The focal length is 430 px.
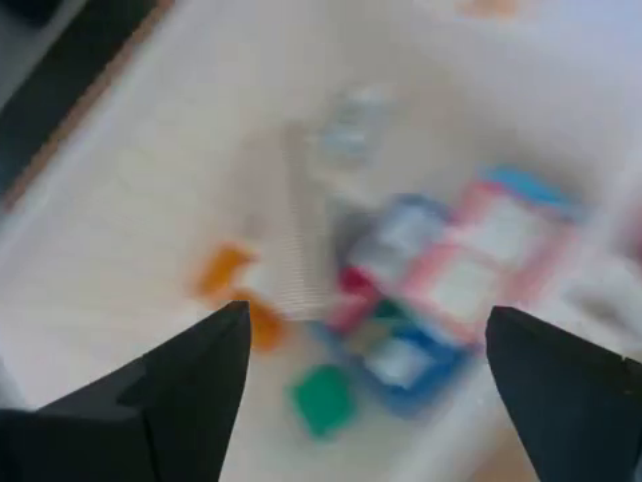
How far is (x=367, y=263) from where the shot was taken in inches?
15.12

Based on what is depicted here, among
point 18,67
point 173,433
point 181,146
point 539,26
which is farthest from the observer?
point 18,67

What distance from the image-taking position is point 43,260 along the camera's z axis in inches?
11.77

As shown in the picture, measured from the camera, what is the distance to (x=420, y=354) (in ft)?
1.139

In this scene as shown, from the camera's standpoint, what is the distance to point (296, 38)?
345 mm

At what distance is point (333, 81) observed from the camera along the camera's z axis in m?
0.404

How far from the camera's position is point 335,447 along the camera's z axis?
39.2 centimetres

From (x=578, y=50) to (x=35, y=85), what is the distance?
8.003 feet

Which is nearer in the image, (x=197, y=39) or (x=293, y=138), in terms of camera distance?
(x=197, y=39)

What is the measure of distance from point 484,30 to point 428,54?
0.220 feet

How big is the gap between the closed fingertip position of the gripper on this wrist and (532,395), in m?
0.040

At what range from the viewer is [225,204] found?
40.0cm

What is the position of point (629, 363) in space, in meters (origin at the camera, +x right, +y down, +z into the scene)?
(0.052, 0.021, 0.072)

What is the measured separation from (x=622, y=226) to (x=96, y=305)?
36.9cm

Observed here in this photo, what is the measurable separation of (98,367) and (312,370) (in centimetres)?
18.2

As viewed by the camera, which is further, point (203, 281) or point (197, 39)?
point (203, 281)

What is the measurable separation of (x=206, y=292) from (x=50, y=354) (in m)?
0.158

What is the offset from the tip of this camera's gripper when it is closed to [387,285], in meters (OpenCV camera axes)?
(0.045, 0.018, 0.263)

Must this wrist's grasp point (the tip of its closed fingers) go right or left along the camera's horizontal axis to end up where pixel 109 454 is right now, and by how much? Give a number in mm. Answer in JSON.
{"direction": "left", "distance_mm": 37}

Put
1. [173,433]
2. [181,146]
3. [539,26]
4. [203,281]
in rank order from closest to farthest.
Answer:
[173,433] < [539,26] < [181,146] < [203,281]

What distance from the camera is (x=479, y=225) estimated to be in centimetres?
35.6

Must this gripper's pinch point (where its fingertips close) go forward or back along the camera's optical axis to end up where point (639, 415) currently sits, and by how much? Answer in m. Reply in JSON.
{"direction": "back", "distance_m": 0.050}

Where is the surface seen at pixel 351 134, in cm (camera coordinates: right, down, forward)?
(3.2, -11.1, 45.4)

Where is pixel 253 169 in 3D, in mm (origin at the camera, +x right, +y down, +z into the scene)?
(-62, -66, 401)

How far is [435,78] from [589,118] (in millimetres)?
133

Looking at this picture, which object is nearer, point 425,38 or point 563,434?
point 563,434

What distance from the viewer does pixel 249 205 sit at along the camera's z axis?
42.6cm
